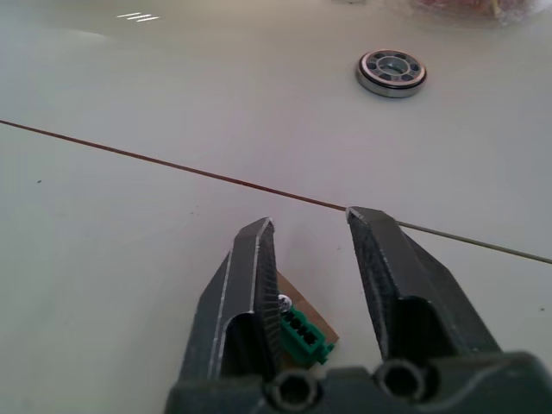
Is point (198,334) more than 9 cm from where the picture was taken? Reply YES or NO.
NO
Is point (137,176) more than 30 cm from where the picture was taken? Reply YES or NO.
NO
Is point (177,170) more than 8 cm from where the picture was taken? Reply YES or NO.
YES
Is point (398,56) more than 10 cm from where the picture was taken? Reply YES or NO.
YES
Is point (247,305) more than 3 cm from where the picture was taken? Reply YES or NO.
YES
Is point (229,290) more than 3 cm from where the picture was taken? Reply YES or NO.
YES
